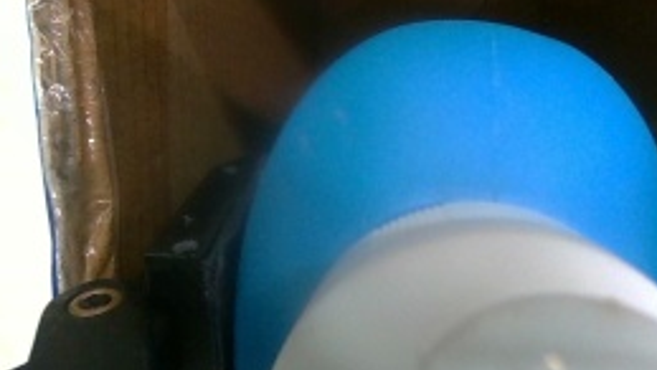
Of pixel (x=62, y=49) and pixel (x=346, y=41), the one farther from the camera is pixel (x=346, y=41).
The estimated distance from pixel (x=95, y=231) to pixel (x=62, y=49) is two centimetres.
From the lens, pixel (x=206, y=163) is about ten centimetres away.
The segment joining pixel (x=516, y=6) and pixel (x=346, y=41) has a length of seven centimetres.
Pixel (x=516, y=6) lies at roughly twenty-one centimetres from the camera.
In this image, the depth of pixel (x=153, y=79) is roughly nine centimetres.
